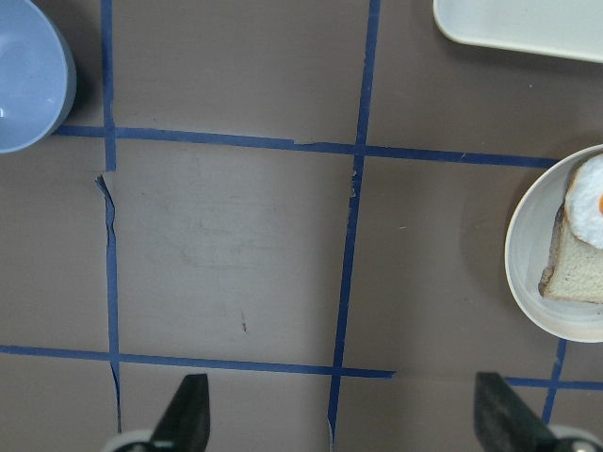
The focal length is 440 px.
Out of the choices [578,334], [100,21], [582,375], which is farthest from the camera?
[582,375]

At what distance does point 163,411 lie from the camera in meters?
0.49

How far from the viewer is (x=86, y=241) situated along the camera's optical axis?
44.4 cm

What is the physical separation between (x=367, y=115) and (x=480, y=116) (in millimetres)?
107

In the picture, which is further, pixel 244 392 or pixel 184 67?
pixel 244 392

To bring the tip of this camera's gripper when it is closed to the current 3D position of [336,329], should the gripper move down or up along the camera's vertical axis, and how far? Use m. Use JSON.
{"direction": "down", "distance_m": 0.053}

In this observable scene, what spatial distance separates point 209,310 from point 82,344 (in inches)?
5.70

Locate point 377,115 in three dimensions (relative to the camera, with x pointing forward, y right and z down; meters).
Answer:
(0.417, 0.069, -0.105)

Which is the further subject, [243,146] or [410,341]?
[410,341]

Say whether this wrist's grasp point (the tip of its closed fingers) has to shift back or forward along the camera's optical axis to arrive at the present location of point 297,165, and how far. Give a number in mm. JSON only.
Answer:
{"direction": "forward", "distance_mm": 267}

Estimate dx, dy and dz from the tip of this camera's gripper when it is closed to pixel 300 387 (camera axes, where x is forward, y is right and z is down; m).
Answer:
(0.322, -0.018, 0.121)

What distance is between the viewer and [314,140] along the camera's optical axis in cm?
42.2

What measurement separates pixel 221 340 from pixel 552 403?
376 millimetres

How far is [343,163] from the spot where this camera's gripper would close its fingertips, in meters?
0.29

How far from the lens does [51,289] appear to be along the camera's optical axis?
0.46 meters

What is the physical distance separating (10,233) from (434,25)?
0.46 metres

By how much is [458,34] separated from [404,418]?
1.328 feet

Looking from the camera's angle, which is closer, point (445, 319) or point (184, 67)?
point (184, 67)

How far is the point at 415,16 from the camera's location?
397 mm

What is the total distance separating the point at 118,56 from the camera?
1.327 ft

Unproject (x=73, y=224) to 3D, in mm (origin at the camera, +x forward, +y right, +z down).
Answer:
(440, -234, -1)

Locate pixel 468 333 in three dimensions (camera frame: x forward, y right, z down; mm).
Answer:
(468, 175, 117)

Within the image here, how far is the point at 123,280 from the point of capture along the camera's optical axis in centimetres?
45.4

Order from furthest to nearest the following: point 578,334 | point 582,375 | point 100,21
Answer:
1. point 582,375
2. point 578,334
3. point 100,21

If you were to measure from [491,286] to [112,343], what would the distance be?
408 mm

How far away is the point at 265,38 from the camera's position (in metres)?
0.40

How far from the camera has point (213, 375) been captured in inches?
18.84
